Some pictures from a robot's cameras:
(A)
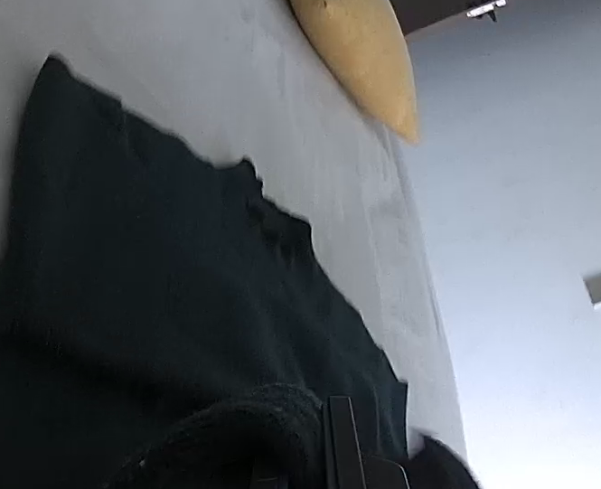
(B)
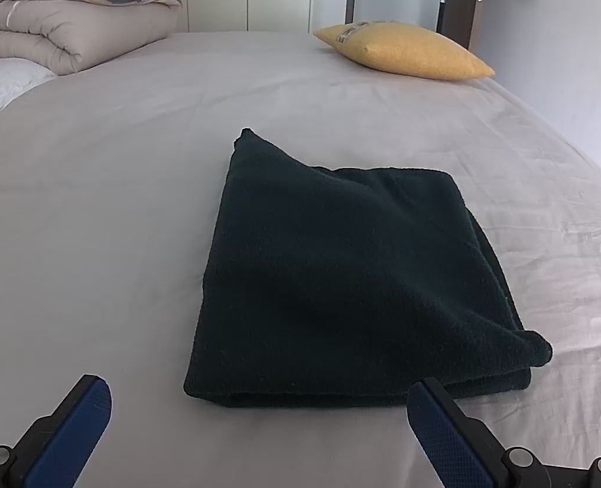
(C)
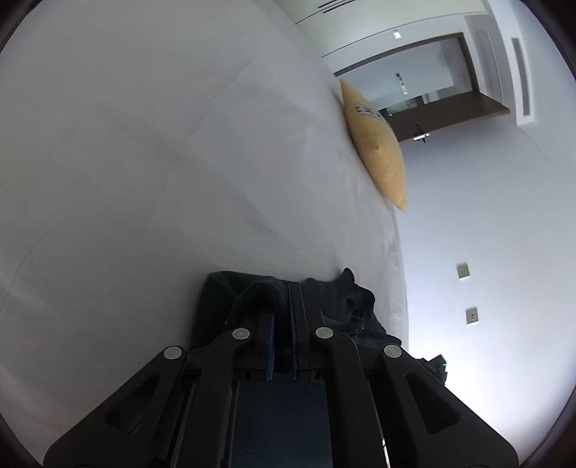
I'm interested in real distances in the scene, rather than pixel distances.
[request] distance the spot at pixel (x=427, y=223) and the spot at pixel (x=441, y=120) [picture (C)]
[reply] approx 4.5 feet
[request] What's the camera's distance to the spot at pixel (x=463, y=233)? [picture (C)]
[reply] Approximately 4.9 feet.
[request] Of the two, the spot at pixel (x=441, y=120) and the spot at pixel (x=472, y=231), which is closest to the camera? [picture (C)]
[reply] It's the spot at pixel (x=472, y=231).
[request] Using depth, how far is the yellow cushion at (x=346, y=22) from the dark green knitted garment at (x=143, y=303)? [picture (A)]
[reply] Roughly 2.3 feet in a straight line.
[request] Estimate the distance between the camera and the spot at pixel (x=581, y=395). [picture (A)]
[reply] It's about 5.5 feet away.
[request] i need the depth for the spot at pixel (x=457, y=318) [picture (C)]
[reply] The camera is 4.0 feet from the spot at pixel (x=457, y=318).
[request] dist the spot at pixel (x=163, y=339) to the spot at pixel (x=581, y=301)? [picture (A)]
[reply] Estimated: 6.2 feet.
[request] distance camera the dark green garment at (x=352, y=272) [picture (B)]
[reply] 0.8 feet, roughly.
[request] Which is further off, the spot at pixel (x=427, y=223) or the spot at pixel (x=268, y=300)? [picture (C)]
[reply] The spot at pixel (x=427, y=223) is further.
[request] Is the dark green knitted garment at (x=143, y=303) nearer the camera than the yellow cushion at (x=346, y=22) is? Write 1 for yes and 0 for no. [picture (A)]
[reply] 1
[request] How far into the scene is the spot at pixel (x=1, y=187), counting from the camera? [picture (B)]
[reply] The depth is 1.2 feet.
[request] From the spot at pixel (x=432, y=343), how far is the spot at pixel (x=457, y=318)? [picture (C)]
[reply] roughly 0.9 feet
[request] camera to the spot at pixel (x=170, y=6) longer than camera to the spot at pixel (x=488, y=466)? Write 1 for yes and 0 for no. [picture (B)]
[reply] 1
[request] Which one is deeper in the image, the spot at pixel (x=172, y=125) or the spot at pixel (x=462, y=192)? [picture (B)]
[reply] The spot at pixel (x=172, y=125), I'd say.
